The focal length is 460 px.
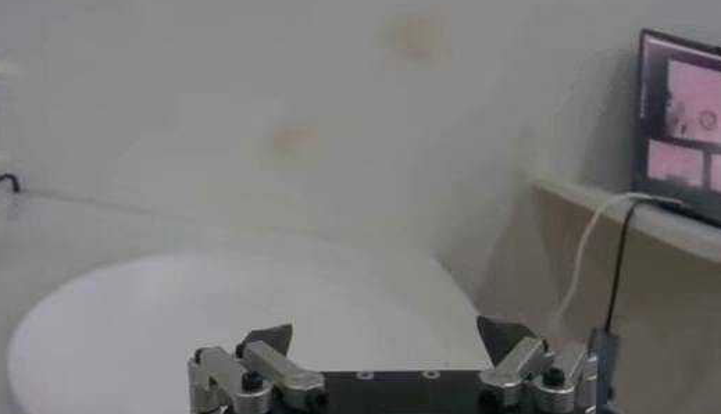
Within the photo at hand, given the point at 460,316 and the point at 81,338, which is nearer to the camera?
the point at 81,338

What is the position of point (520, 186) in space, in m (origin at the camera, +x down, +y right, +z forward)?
(-0.032, 0.259, 0.741)

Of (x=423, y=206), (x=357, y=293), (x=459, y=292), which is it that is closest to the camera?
(x=357, y=293)

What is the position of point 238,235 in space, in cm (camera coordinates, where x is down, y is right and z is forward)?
(4.0, -17.2, 64.4)

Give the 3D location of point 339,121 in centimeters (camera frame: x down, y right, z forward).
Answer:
(-12.6, -3.1, 68.7)

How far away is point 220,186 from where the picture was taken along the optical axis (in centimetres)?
68.2

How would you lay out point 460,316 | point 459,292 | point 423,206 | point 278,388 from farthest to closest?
point 423,206, point 459,292, point 460,316, point 278,388

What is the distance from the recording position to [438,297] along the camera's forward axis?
559 millimetres

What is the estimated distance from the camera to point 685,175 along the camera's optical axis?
658 mm

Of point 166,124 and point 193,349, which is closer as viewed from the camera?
point 193,349

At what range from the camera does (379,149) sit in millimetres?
702

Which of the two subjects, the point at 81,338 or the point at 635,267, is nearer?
the point at 81,338

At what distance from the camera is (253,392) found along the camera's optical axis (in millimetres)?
142

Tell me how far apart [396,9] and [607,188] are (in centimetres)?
45.0

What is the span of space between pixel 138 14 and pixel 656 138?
755mm

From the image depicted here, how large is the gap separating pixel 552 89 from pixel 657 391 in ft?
1.961

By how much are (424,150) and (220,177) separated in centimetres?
31.0

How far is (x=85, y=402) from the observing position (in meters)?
0.267

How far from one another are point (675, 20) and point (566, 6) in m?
0.188

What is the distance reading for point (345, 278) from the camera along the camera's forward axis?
0.566 meters

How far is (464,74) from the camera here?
0.696m

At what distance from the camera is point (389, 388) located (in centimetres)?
15.2

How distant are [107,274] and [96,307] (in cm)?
4.4
